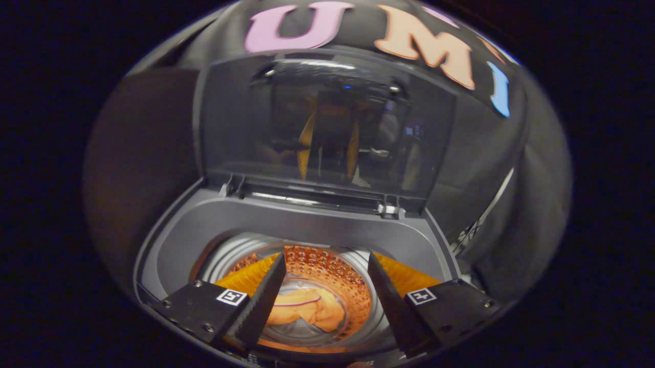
Input: Does the spot at pixel <334, 135> appear closer to the camera than the spot at pixel <246, 243> in this picture? Format: JSON
Output: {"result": true}
Input: Quick check: how far is the spot at pixel <331, 144> from the spot at pixel <293, 211>? Measure in millimeters. Format: JSON
Output: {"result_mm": 108}
Input: Let me check the distance from the spot at pixel <246, 243> to the spot at pixel <272, 209>. Measure in millimeters. Format: JSON
Output: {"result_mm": 84}
